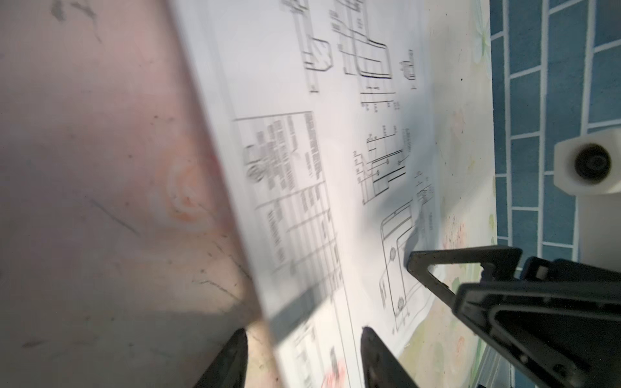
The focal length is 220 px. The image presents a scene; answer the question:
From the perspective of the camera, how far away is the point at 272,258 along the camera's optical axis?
0.101 metres

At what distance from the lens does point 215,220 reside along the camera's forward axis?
8.6 cm

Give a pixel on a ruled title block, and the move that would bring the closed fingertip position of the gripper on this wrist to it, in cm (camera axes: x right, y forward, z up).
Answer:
(295, 201), offset (-0.3, 1.1, 5.4)

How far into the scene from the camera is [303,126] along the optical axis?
0.105 metres

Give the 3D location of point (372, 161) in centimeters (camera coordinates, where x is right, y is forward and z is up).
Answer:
(4.6, 14.4, 3.0)

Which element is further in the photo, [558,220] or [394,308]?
[558,220]

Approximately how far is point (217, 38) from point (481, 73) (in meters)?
0.368

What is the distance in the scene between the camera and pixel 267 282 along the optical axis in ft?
0.330

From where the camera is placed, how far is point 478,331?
124 mm

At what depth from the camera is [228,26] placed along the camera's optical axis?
8.3 cm

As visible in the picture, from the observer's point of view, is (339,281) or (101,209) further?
(339,281)

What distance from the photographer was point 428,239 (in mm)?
213

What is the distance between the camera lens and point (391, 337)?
174 mm

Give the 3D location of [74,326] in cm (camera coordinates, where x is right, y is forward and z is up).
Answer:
(-6.7, 6.4, -3.2)

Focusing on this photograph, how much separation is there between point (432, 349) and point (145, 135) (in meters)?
0.305

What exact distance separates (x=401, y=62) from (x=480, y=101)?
22.5 cm

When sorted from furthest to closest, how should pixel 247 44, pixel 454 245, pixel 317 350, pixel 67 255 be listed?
pixel 454 245 → pixel 317 350 → pixel 247 44 → pixel 67 255

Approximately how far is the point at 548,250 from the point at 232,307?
23.60 inches
